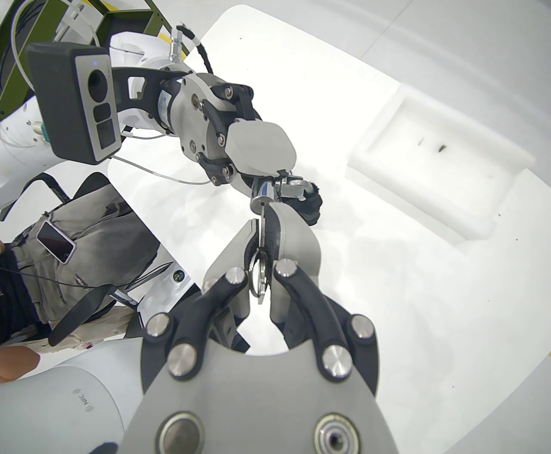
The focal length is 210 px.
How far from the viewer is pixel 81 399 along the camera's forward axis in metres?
0.262

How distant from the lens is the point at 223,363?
6.0 cm

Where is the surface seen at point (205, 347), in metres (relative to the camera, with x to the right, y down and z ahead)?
(-0.019, 0.040, 0.063)

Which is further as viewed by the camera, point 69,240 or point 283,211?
point 69,240

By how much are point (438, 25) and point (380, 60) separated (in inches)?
14.56

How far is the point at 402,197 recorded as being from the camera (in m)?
0.374

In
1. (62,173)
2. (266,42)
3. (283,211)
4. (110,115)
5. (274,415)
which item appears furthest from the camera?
(62,173)

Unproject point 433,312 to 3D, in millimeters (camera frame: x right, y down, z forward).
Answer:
(298, 170, 349)

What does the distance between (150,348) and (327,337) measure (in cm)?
5.7

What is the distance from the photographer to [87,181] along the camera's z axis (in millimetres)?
769

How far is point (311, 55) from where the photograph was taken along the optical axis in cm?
44.5

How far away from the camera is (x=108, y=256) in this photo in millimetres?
609

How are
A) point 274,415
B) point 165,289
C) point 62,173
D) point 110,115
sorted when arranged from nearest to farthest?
point 274,415 < point 110,115 < point 165,289 < point 62,173

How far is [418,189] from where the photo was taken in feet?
1.140

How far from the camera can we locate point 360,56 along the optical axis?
101.3cm

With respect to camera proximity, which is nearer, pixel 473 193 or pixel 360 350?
pixel 360 350

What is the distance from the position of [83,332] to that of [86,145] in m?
0.885

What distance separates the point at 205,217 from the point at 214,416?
45.0 centimetres

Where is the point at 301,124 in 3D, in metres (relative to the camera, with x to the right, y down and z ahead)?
(0.071, -0.204, 0.441)

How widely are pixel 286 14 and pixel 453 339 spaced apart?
1.625 metres

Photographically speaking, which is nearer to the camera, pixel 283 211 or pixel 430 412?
pixel 283 211

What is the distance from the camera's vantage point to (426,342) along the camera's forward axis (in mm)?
346

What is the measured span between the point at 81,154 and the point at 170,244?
388 millimetres
